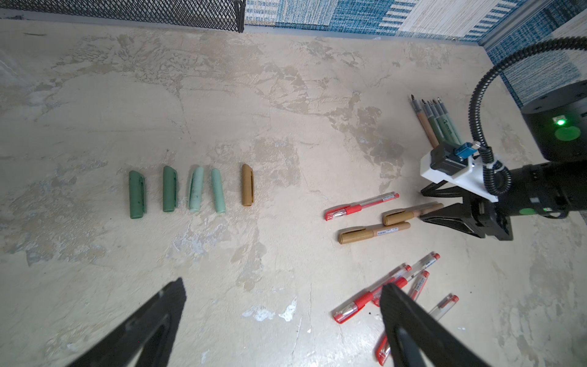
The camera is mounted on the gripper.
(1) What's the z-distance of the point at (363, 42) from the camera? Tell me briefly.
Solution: The camera is 483 millimetres from the point at (363, 42).
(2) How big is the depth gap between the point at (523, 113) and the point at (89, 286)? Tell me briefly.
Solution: The point at (523, 113) sits 328 millimetres further back.
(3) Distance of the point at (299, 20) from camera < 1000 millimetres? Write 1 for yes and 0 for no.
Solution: 1
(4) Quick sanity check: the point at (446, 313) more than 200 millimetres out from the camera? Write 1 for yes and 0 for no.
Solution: 1
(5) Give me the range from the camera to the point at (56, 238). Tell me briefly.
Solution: The depth is 235 millimetres.
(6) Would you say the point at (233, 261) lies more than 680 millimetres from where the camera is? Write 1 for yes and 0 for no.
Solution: 0
